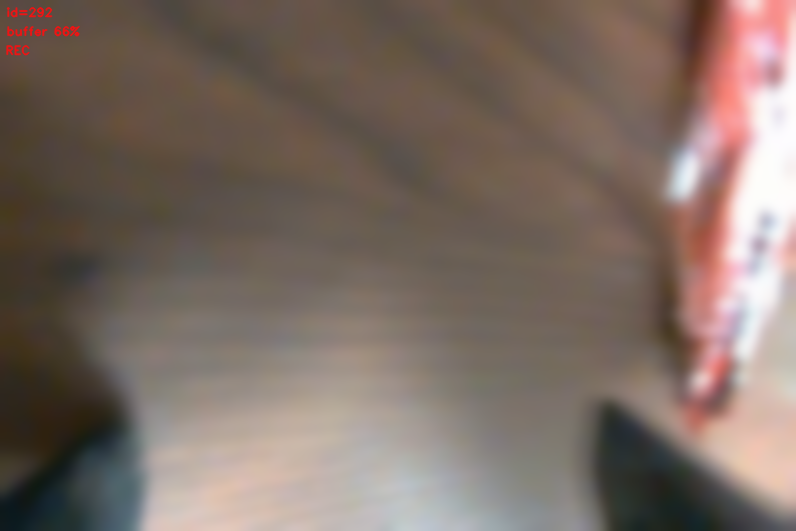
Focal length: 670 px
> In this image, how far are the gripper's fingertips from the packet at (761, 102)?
14.9 cm
